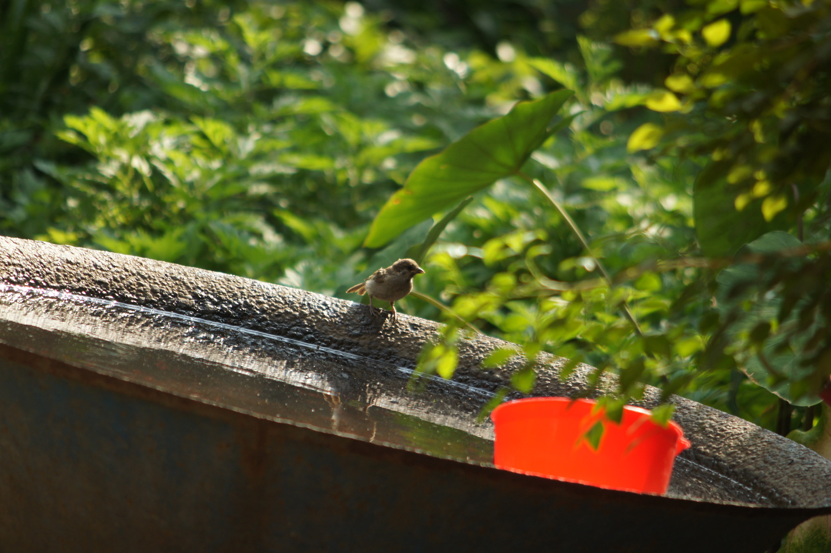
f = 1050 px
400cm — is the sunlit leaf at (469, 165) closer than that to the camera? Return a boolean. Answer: True
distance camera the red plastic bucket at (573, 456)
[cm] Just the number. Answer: 130.9
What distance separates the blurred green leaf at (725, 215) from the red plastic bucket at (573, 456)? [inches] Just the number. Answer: 17.3
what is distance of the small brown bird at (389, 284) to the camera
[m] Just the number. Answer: 1.606
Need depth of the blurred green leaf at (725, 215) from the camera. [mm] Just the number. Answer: 1497
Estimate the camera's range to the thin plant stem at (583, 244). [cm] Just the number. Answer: 151.6
